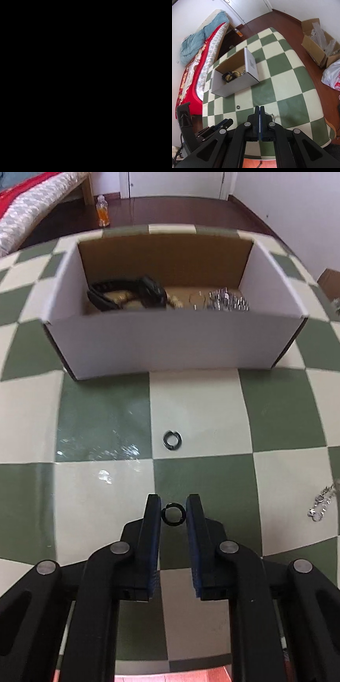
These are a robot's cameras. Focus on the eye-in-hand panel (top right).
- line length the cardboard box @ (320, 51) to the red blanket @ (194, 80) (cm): 107.1
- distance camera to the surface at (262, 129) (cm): 7.5
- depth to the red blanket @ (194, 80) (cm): 55.5
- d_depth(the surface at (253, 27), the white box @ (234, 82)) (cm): 121.0
